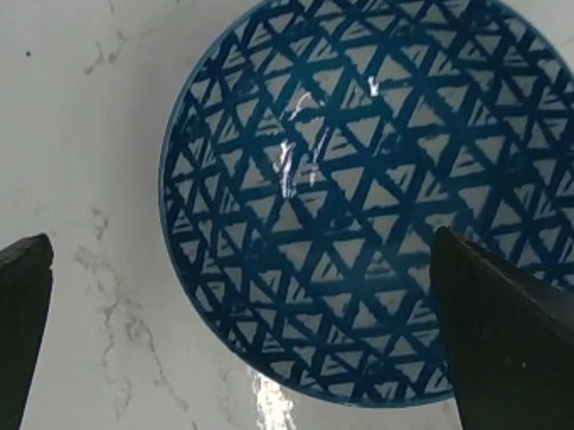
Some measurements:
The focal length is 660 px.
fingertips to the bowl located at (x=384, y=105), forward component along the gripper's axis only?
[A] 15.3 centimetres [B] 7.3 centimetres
B
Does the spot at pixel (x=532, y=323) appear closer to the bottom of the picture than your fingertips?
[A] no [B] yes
B
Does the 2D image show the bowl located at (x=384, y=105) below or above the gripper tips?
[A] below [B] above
B
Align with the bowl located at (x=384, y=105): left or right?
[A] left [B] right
B
